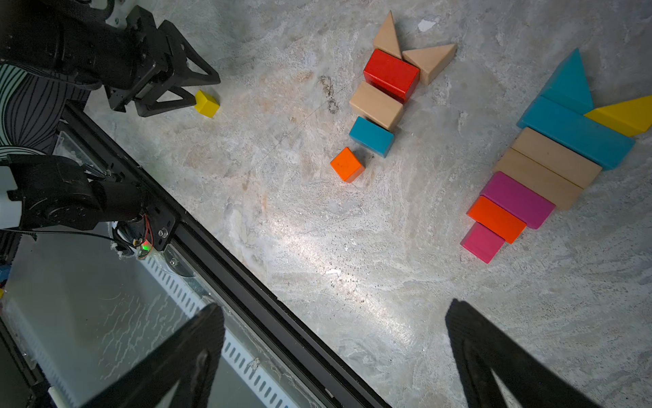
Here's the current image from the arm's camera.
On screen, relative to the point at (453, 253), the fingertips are lower.
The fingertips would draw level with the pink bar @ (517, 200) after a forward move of 15.7 centimeters.
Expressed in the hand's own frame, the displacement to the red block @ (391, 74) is 6.9 centimeters right, 9.2 centimeters up and 24.8 centimeters forward.
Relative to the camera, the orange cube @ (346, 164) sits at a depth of 29.2 centimeters.
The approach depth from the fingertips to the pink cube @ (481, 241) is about 14.5 centimeters.
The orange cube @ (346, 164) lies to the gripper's right.
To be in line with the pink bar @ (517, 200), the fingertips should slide 19.4 centimeters right.
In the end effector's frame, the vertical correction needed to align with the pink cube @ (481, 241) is 6.1 centimeters down.
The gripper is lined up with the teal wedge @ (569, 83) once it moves 23.0 centimeters right and 8.5 centimeters up.
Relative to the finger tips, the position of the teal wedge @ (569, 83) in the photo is higher.
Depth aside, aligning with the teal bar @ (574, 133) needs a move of 24.2 centimeters right and 4.3 centimeters up.
